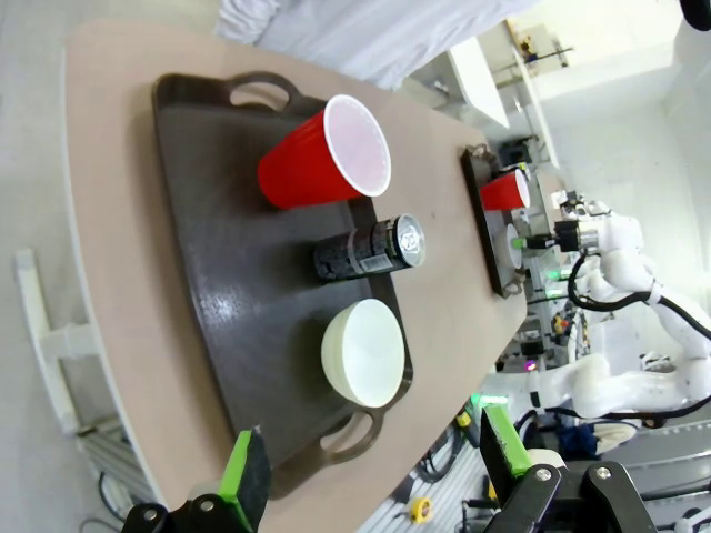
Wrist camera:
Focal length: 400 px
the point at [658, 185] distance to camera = 3742 mm
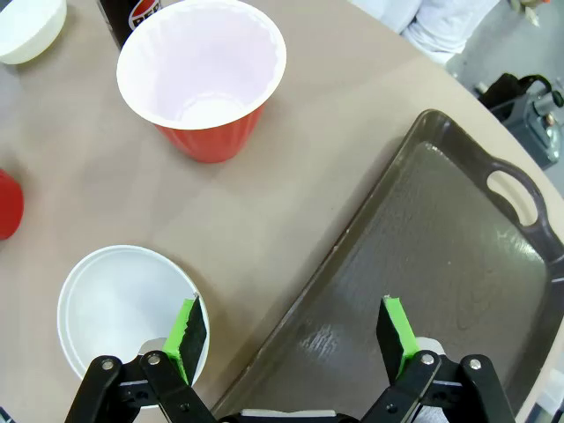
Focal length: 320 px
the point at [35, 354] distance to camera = 210 mm
